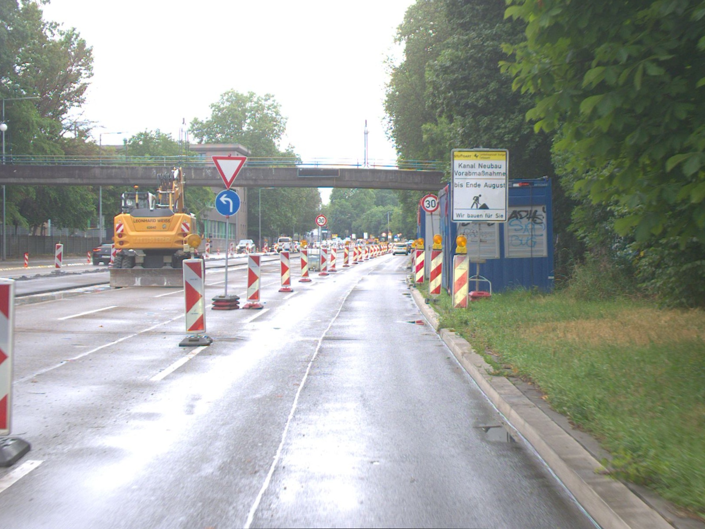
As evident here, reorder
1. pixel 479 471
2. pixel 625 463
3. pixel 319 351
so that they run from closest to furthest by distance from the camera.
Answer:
pixel 625 463, pixel 479 471, pixel 319 351

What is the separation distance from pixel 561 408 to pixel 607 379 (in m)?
0.80

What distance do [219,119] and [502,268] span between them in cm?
757

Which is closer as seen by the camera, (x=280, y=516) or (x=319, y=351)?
(x=280, y=516)

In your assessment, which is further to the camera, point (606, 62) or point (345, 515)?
point (606, 62)

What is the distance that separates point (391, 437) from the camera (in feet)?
39.6

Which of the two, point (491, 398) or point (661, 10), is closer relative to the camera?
point (661, 10)

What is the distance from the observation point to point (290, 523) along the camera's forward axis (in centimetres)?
853

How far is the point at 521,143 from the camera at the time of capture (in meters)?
41.0

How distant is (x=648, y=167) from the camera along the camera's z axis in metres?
12.4

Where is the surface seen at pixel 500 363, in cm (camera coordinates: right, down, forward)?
(171, 113, 1741)

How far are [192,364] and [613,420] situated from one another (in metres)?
8.87

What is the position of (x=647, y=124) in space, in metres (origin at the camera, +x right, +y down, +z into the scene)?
(2.33, -1.10, 11.90)

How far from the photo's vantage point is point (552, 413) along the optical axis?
41.6 ft

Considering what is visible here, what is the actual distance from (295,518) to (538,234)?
90.4ft

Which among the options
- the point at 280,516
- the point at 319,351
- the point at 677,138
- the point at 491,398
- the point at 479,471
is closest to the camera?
the point at 280,516

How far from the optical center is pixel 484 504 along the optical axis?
917 cm

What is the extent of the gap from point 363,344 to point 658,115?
41.6 feet

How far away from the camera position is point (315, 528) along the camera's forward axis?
27.1ft

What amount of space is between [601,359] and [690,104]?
5632 millimetres

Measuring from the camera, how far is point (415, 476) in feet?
33.0

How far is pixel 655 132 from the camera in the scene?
437 inches

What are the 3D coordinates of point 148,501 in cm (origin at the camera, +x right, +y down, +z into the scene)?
(-122, 141, 903)
